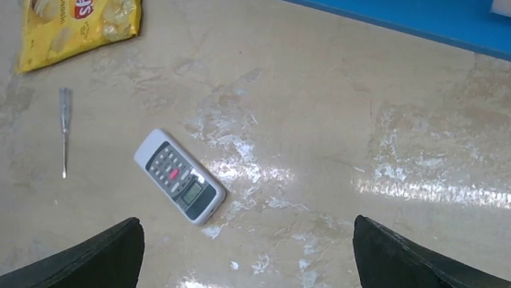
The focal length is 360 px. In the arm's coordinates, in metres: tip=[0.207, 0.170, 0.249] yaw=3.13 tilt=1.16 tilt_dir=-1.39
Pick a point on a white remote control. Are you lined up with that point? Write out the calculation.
White remote control: at (186, 183)
Spot straight below the gripper: (344, 252)
Gap right in the image ≈ -0.172 m
Gap up in the image ≈ 0.081 m
Image right, in the arm's axes = (cos(yaw), sin(yaw)) = (cos(3.13), sin(3.13)) = (-1.000, 0.012)
Image up, in the arm's axes = (-sin(yaw), cos(yaw)) = (-0.012, -1.000)
Move = gap right * image right + gap up * image up = -0.172 * (-1.000, 0.012) + 0.081 * (-0.012, -1.000) = (0.171, -0.083) m
Goal = tip + move = (0.207, 0.170) + (0.171, -0.083) = (0.378, 0.087) m
Length of the move = sqrt(0.171^2 + (-0.083)^2) = 0.190 m
Lined up (within 0.02 m)? 0.190 >= 0.02, so no
